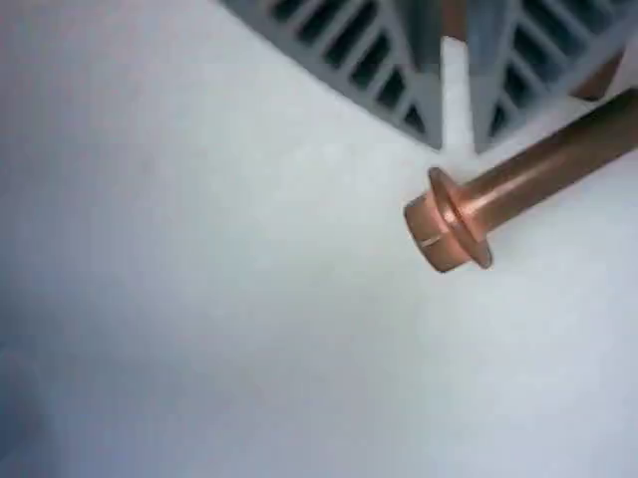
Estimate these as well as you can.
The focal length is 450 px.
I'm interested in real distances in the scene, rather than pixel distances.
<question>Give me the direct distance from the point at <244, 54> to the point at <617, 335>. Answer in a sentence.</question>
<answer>The distance of the point at <244, 54> from the point at <617, 335> is about 0.219 meters.</answer>
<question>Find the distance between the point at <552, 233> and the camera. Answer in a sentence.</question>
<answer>In camera coordinates, the point at <552, 233> has a depth of 0.195 meters.</answer>
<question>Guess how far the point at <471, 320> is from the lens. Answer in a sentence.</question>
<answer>The depth of the point at <471, 320> is 0.182 meters.</answer>
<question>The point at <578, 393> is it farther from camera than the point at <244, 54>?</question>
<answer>No</answer>
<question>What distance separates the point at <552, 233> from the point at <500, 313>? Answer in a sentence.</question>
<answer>The 3D distance between the point at <552, 233> and the point at <500, 313> comes to 0.044 meters.</answer>
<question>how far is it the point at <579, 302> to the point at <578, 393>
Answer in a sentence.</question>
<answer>The estimated distance from the point at <578, 393> to the point at <579, 302> is 0.036 meters.</answer>
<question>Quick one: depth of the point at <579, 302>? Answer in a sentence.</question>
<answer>The point at <579, 302> has a depth from the camera of 0.183 meters.</answer>
